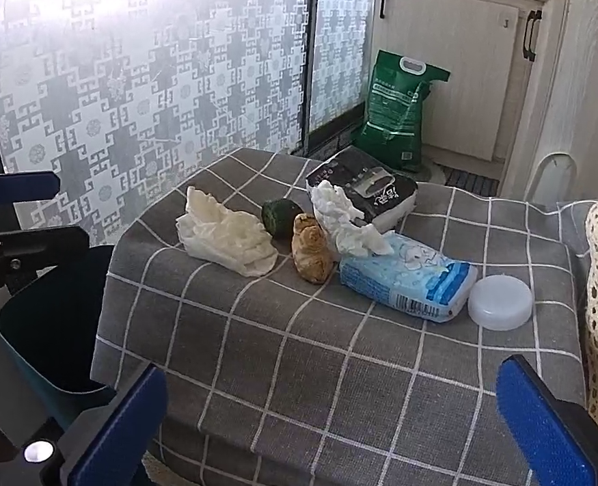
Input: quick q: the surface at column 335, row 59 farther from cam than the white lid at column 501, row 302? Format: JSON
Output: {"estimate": true}
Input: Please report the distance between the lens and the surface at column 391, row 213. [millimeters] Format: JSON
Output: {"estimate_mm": 292}
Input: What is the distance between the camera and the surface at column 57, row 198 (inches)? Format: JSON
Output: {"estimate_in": 22.3}
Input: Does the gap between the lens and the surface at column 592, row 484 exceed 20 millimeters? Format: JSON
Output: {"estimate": true}
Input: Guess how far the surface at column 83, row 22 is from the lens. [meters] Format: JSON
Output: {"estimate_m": 0.492}
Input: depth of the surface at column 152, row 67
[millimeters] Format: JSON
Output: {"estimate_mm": 651}
